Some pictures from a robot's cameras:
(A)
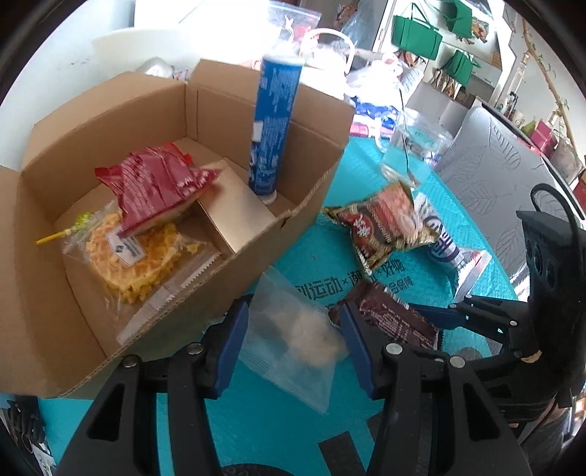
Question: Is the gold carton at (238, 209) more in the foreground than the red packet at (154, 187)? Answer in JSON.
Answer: {"answer": false}

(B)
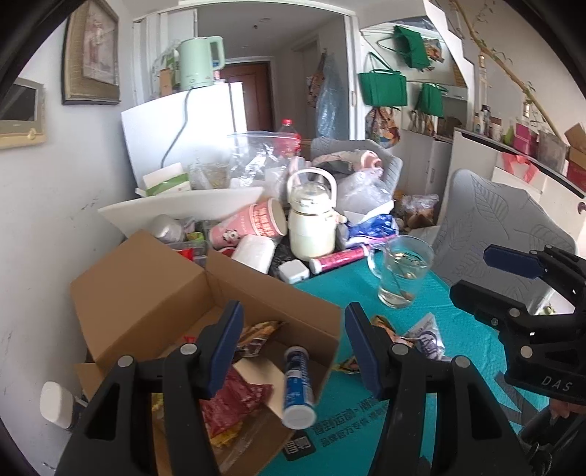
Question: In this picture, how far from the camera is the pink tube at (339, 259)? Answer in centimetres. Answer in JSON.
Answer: {"answer_cm": 45.9}

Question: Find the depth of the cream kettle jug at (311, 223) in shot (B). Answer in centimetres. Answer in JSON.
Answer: {"answer_cm": 43.1}

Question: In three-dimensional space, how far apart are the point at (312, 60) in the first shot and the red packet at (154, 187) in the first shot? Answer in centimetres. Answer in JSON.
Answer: {"answer_cm": 32.9}

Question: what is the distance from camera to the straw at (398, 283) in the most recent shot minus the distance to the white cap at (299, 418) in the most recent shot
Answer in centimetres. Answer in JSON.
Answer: {"answer_cm": 18.4}

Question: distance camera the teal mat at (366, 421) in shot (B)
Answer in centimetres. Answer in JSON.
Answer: {"answer_cm": 21.4}

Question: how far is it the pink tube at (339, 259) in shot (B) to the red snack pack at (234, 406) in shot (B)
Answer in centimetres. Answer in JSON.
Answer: {"answer_cm": 34.3}

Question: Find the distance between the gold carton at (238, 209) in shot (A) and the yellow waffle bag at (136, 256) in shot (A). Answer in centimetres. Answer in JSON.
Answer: {"answer_cm": 8.9}

